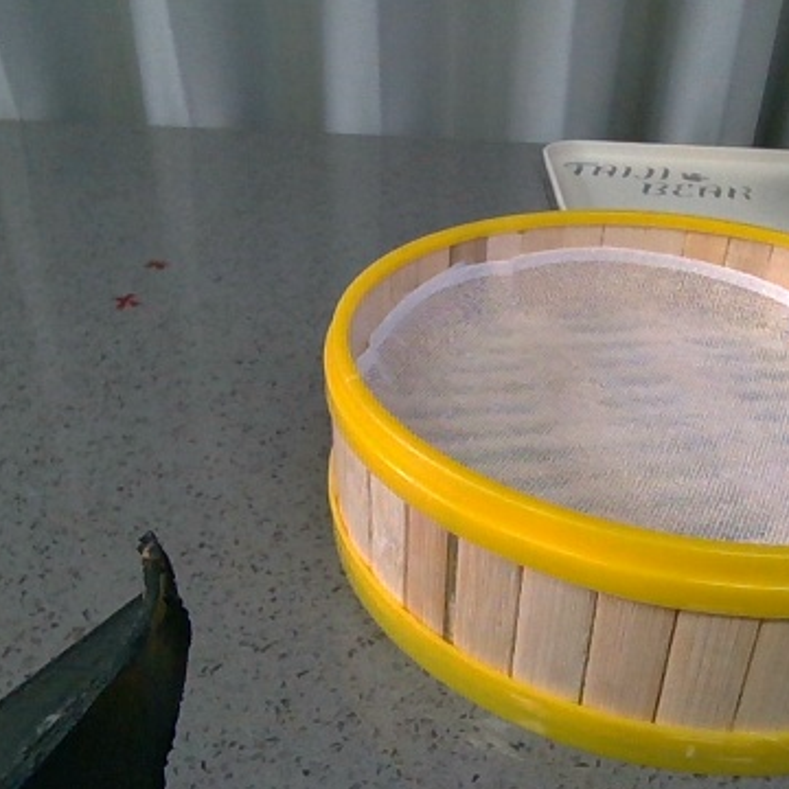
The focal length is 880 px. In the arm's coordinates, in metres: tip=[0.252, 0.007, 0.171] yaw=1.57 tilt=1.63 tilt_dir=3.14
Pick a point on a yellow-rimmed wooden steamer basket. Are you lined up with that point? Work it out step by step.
Yellow-rimmed wooden steamer basket: at (658, 647)
Going straight down, the gripper lands: below the picture
Gap right in the picture ≈ 0.035 m
Gap up in the picture ≈ 0.067 m
Picture right, in the arm's axes = (cos(yaw), sin(yaw)) = (cos(1.57), sin(1.57)) = (0.001, 1.000)
Picture up, in the arm's axes = (-sin(yaw), cos(yaw)) = (-1.000, 0.001)
Move = gap right · picture right + gap up · picture up = 0.035 · (0.001, 1.000) + 0.067 · (-1.000, 0.001) = (-0.067, 0.035) m
New position = tip + move = (0.252, 0.007) + (-0.067, 0.035) = (0.185, 0.042) m
Length of the move = √((-0.067)² + 0.035²) = 0.076 m
Lined up (within 0.02 m)? 0.076 ≥ 0.02, so no
